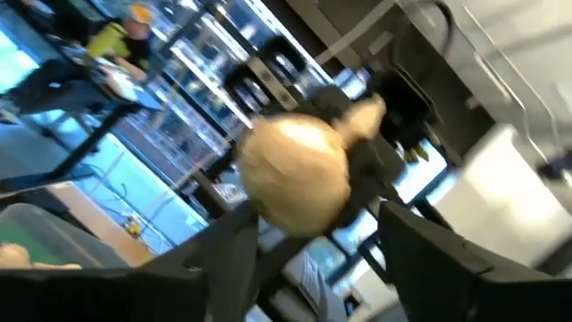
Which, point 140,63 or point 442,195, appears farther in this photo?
point 442,195

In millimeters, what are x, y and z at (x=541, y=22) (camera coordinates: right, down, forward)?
(1544, -862, 1751)

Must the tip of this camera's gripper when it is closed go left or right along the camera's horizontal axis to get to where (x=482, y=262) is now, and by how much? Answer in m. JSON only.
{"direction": "right", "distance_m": 0.031}

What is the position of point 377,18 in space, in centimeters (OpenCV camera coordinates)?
(81.6, -133.1, 262.7)

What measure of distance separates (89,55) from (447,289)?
6.931 ft

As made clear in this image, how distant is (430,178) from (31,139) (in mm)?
3326

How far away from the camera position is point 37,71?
187.3cm

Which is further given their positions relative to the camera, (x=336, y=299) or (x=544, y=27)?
(x=544, y=27)

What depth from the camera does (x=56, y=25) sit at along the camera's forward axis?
159.5cm

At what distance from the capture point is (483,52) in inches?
89.14

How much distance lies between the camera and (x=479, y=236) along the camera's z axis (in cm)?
271.8

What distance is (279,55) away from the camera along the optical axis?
0.21m

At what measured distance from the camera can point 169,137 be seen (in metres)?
2.85

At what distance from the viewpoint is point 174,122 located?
284.6cm

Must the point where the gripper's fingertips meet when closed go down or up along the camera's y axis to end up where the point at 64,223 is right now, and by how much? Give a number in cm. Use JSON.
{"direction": "down", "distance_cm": 6.9}

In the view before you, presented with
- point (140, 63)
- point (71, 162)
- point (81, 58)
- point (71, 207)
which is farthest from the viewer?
point (140, 63)

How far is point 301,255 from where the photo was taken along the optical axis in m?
1.08

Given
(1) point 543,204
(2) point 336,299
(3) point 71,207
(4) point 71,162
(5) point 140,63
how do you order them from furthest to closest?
(1) point 543,204 > (5) point 140,63 > (4) point 71,162 > (2) point 336,299 > (3) point 71,207

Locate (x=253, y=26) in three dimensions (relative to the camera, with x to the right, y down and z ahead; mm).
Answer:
(-339, -1329, 2783)

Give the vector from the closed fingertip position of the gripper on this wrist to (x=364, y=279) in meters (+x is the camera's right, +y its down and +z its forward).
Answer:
(0.787, 1.197, 2.921)

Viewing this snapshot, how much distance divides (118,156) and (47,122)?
1.842 ft

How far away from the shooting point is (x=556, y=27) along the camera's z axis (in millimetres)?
1703

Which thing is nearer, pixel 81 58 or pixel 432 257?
pixel 432 257

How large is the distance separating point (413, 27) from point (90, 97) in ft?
9.00

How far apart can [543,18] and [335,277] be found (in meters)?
2.86

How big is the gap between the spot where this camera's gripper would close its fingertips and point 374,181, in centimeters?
8.9

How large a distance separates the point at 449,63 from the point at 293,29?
1471mm
